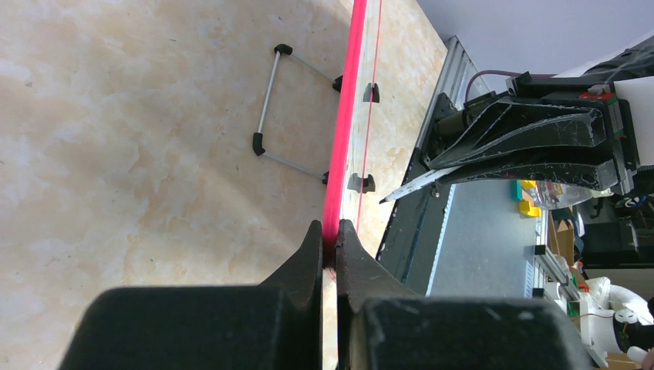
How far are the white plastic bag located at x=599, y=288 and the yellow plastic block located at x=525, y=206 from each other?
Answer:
37.7 cm
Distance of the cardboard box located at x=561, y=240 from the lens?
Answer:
103.1 cm
